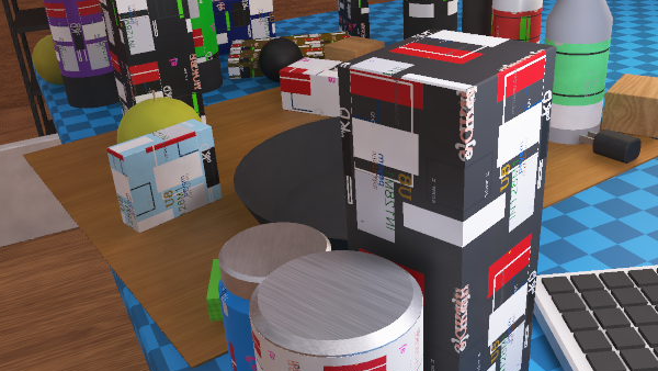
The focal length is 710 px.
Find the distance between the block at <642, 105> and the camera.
680 mm.
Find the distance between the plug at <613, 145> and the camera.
637 mm.
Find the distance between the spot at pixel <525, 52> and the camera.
303 mm.
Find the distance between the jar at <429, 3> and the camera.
943 mm.
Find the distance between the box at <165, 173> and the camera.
579 mm.
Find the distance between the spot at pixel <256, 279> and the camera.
340 mm.
